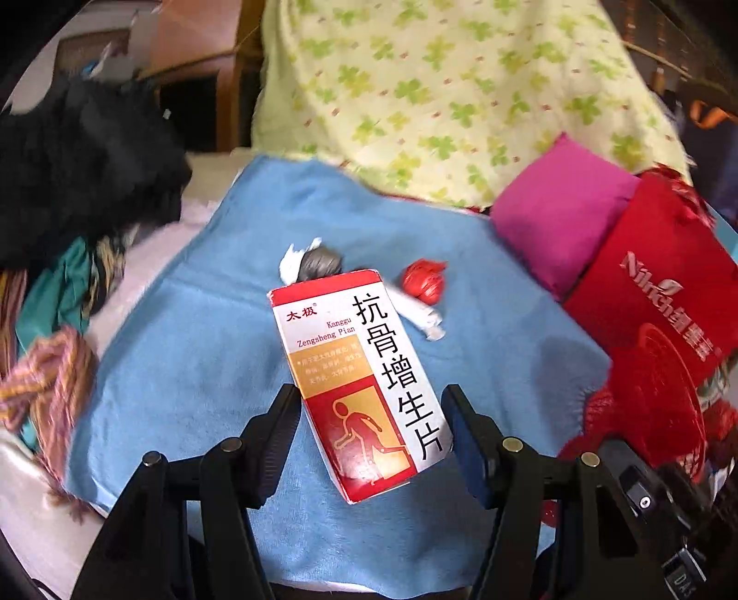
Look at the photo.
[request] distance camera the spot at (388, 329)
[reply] 10.6 cm
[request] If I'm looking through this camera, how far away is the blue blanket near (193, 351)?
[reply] 29.5 cm
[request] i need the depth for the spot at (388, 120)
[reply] 78.2 cm
